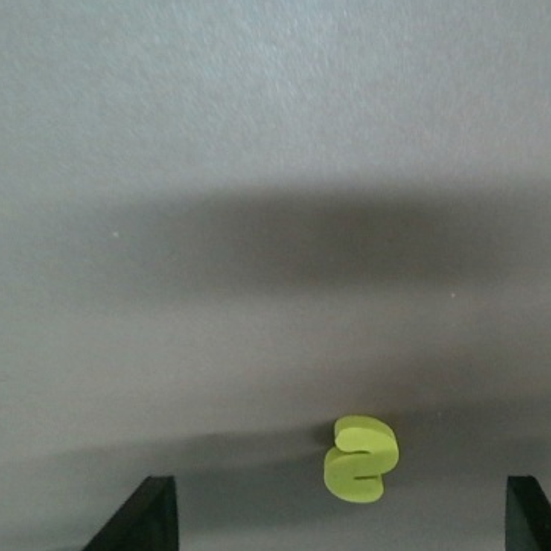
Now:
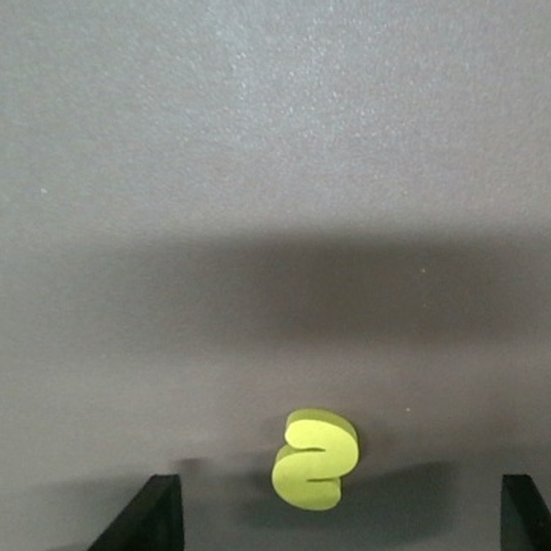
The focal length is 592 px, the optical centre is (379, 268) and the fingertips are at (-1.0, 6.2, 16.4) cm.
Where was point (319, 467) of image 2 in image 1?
[364, 466]
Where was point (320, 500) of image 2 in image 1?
[365, 494]
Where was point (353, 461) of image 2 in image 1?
[394, 462]
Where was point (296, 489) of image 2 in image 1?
[344, 486]
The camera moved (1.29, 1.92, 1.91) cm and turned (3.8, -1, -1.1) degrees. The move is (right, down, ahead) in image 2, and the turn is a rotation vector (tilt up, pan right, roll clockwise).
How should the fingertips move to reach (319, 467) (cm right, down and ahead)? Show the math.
Match in image 1: (364, 466)
Lens distortion: small
Without the rotation = (364, 466) rotated by (-3.8, 1, 1.1) degrees = (370, 510)
Parallax in x = 370 − 319 = 51 px
Pixels from centre = 370 − 379 = -9 px
Depth = (focal length × move right − pixels from centre × move ahead) ÷ parallax = (592 × 1.29 − (-9) × 1.91) ÷ 51 = (763.68 − (-17.19)) ÷ 51 = 780.87 ÷ 51 = 15.3 cm
Right of the camera = (x − centre x) × depth ÷ focal length = (319 − 379) × 15.3 ÷ 592 = -1.6 cm
Down from the camera = (y − centre y) × depth ÷ focal length = (467 − 268) × 15.3 ÷ 592 = 5.1 cm
From the fingertips = (right, down, depth) − fingertips = (-1.6, 5.1, 15.3) − (-1.0, 6.2, 16.4) = (-0.6, -1.1, -1.1) cm
Between the fingers? maybe
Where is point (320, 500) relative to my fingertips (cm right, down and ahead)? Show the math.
Match in image 1: (365, 494)
Lens distortion: small
Without the rotation = (365, 494) rotated by (-3.8, 1, 1.1) degrees = (370, 540)
Parallax in x = 370 − 320 = 50 px
Pixels from centre = 370 − 379 = -9 px
Depth = (focal length × move right − pixels from centre × move ahead) ÷ parallax = (592 × 1.29 − (-9) × 1.91) ÷ 50 = (763.68 − (-17.19)) ÷ 50 = 780.87 ÷ 50 = 15.6 cm
Right of the camera = (x − centre x) × depth ÷ focal length = (320 − 379) × 15.6 ÷ 592 = -1.6 cm
Down from the camera = (y − centre y) × depth ÷ focal length = (500 − 268) × 15.6 ÷ 592 = 6.1 cm
From the fingertips = (right, down, depth) − fingertips = (-1.6, 6.1, 15.6) − (-1.0, 6.2, 16.4) = (-0.6, -0.1, -0.8) cm
Between the fingers? yes
